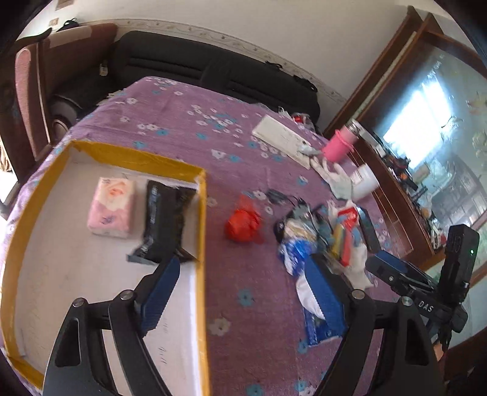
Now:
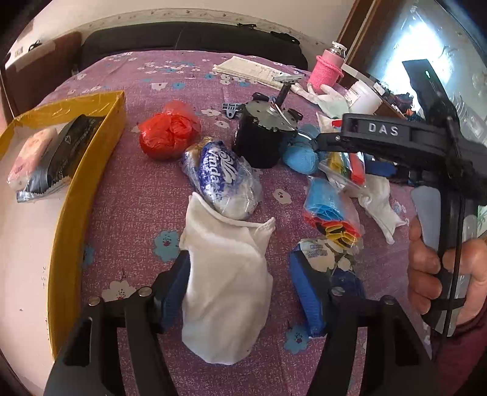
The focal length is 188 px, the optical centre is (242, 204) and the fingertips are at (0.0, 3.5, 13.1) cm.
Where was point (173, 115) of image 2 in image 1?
[250, 211]
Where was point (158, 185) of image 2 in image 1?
[237, 261]
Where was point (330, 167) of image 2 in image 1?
[330, 254]
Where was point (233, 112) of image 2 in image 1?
[276, 199]
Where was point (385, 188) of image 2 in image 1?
[363, 263]
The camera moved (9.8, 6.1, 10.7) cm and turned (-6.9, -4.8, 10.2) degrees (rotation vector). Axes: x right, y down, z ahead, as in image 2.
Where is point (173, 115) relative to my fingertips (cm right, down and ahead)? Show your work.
In image 1: (250, 211)
Lens distortion: too large to triangulate
Depth ≈ 16.0 cm
Right of the camera ≈ -6.8 cm
Down from the camera ≈ -8.8 cm
From the fingertips = (right, down, depth) − fingertips = (-6.8, -8.8, 16.0) − (0.0, 3.5, 13.1) = (-6.8, -12.3, 2.9) cm
Between the fingers? no
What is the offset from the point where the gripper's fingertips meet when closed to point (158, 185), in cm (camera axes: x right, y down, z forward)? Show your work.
In image 1: (237, 261)
Lens distortion: small
Corrected for the turn = (237, 261) rotated by (6.9, 4.8, -10.2) degrees = (261, 236)
Disparity in x = 261 − 158 = 103 px
Pixels from centre = 261 − 242 = 19 px
Depth = (focal length × move right − pixels from centre × move ahead) ÷ disparity = (188 × 9.8 − 19 × 10.7) ÷ 103 = (1842.4 − 203.3) ÷ 103 = 1639.1 ÷ 103 = 15.9 cm
Right of the camera ≈ -7.7 cm
Down from the camera ≈ -1.8 cm
From the fingertips = (right, down, depth) − fingertips = (-7.7, -1.8, 15.9) − (0.0, 3.5, 13.1) = (-7.7, -5.3, 2.8) cm
Between the fingers? no
